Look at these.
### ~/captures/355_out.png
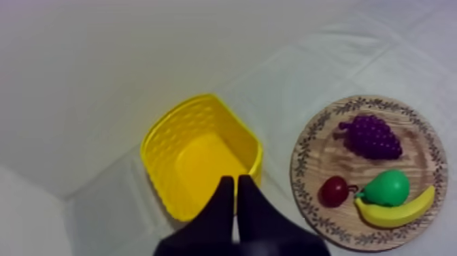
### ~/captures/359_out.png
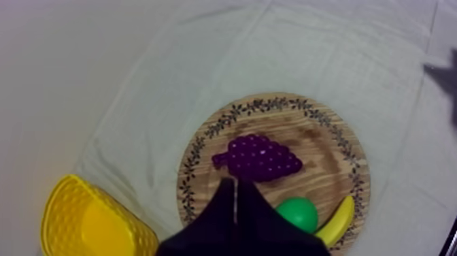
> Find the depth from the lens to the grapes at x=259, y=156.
That's 39.0 cm.
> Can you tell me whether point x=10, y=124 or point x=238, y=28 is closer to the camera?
Point x=10, y=124 sits closer.
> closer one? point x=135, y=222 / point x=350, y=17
Point x=135, y=222.
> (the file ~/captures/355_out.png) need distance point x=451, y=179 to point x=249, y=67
It comes to 55.8 cm.
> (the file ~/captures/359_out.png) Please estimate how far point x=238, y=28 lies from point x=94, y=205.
Roughly 48.6 cm.
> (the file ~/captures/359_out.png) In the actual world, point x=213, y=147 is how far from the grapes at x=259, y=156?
10.0 cm or so.
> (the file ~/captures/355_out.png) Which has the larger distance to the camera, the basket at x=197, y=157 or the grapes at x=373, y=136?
The basket sits farther back.
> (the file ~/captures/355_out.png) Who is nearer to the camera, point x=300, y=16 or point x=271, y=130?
Point x=271, y=130 is nearer the lens.
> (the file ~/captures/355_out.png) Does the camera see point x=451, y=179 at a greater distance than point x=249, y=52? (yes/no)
no
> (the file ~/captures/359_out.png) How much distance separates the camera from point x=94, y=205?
Looks like 49.4 cm.
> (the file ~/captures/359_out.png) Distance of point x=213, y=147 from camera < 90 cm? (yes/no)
yes
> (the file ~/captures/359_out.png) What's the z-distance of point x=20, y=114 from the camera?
It's roughly 37.9 cm from the lens.
